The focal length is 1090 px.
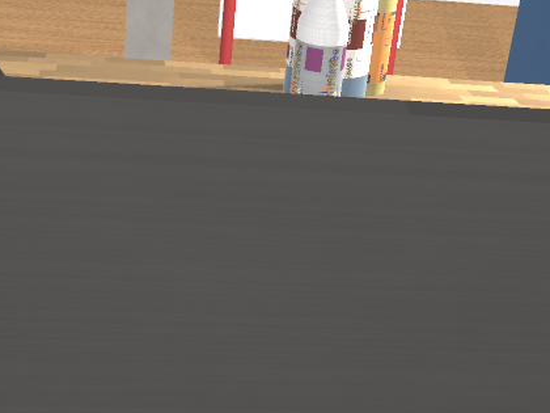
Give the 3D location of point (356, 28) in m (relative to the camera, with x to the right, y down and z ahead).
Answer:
(0.083, -0.179, 1.105)

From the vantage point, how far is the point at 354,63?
3.682ft

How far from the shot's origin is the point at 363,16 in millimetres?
1104

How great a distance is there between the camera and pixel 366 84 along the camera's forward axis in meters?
1.158

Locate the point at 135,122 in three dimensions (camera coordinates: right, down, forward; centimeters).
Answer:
(-6.1, -3.7, 47.8)

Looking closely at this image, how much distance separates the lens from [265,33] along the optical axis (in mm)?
2477

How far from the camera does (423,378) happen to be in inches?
21.77

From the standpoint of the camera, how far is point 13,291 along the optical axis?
0.507m

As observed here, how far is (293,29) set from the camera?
1.127 metres

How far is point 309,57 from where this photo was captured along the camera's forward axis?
3.429ft

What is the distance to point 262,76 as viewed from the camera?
1.233 meters

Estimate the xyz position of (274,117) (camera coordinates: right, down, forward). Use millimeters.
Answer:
(0, -39, 484)
